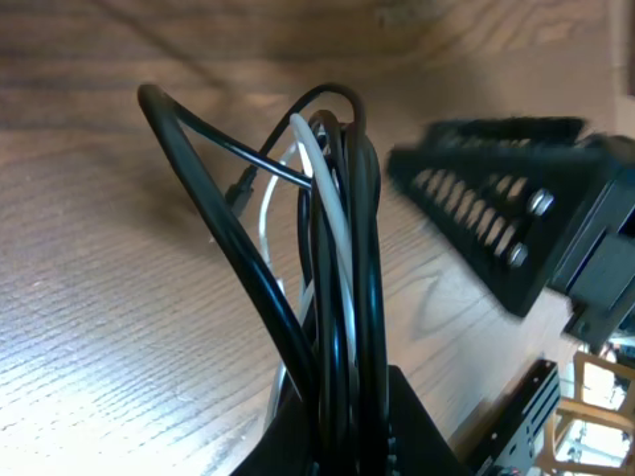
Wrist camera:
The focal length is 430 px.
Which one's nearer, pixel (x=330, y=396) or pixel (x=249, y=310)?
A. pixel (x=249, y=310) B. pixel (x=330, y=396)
B. pixel (x=330, y=396)
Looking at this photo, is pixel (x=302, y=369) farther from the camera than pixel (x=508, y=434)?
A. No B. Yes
A. No
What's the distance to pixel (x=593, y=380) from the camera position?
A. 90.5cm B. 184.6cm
B. 184.6cm
